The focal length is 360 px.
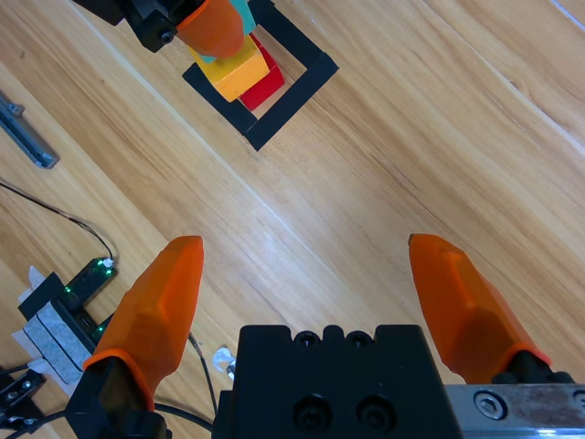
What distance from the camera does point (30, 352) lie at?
357 mm

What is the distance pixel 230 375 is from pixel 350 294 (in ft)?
0.439

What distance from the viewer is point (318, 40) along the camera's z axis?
0.315 metres

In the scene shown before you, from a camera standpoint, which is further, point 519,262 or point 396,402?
point 519,262

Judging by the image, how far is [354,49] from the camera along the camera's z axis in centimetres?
31.1

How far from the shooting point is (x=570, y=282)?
0.963 feet

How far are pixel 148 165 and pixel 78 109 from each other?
0.093 metres

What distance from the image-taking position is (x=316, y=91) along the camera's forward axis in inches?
12.45

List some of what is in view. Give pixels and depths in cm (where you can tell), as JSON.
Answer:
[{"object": "black tape square", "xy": [302, 87], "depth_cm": 31.8}, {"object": "red cube", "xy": [266, 87], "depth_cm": 30.3}, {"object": "yellow cube", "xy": [239, 72], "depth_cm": 24.9}, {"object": "grey metal bar", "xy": [23, 128], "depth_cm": 34.4}, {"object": "teal-green cube", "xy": [242, 14]}]

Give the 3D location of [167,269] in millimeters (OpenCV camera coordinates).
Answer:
(-39, 13, 112)

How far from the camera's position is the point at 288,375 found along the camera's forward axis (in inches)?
2.79

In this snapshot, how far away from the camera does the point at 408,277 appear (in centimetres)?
31.1

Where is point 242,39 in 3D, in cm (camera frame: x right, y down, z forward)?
(-2.8, -10.7, 20.4)

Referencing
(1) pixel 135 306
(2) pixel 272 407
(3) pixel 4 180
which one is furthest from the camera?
(3) pixel 4 180

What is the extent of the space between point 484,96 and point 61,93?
15.43 inches

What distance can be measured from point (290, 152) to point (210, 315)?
0.168 m

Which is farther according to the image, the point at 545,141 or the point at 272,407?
the point at 545,141

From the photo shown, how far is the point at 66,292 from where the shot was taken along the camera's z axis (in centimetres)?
34.1
